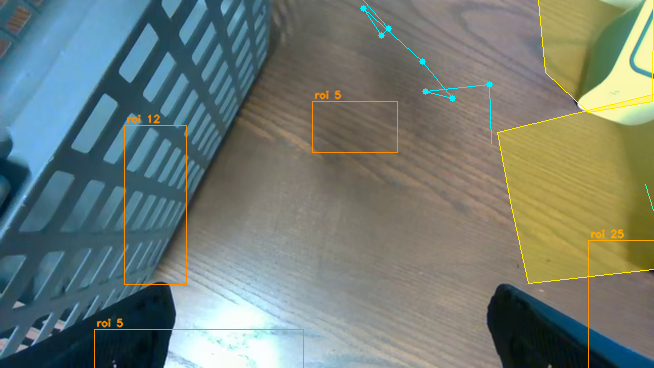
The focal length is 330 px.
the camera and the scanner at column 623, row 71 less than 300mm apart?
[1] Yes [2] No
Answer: [2]
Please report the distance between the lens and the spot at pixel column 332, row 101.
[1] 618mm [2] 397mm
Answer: [2]
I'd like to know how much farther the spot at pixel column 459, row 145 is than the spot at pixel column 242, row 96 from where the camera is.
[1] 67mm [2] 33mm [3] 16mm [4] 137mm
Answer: [1]
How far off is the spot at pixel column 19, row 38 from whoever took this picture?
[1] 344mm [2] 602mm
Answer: [1]
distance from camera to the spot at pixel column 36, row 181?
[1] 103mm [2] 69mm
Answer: [1]
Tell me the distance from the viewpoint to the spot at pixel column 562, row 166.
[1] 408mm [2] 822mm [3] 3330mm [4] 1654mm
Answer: [1]
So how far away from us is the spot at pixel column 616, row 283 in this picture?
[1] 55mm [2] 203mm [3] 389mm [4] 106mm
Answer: [3]
